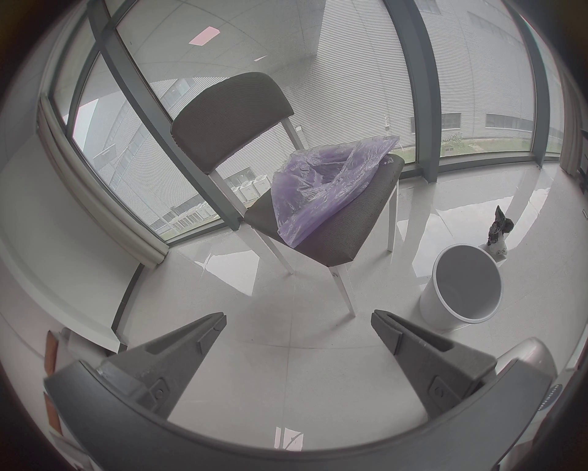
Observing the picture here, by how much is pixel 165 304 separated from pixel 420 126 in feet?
7.396

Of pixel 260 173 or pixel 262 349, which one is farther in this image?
pixel 260 173

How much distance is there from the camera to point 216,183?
0.435 metres

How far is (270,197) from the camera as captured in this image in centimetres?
48.1

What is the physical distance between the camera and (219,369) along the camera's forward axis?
0.593m

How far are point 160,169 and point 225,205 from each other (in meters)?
0.673

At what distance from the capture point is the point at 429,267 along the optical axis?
0.533 metres

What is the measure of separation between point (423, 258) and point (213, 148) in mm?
872

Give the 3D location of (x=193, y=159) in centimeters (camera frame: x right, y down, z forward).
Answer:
(-27.1, -20.6, 35.2)

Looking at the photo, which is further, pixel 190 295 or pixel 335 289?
pixel 190 295

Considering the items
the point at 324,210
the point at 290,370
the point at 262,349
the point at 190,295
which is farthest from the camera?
the point at 190,295

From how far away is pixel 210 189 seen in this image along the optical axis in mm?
1053

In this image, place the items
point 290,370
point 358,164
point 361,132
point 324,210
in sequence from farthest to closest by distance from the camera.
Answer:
1. point 361,132
2. point 290,370
3. point 358,164
4. point 324,210

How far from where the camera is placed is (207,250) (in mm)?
1282

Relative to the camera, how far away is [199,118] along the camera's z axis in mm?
315

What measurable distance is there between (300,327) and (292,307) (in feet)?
0.320

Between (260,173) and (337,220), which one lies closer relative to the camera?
(337,220)

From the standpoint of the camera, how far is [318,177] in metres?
0.389

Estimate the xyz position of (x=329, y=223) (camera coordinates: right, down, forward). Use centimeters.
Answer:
(6.8, -2.5, 30.3)

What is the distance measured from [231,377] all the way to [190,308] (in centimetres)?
59.0

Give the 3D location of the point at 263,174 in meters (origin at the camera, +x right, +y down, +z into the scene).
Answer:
(-0.217, -0.440, 1.065)

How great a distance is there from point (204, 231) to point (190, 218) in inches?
8.17

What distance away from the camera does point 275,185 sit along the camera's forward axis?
1.231 feet
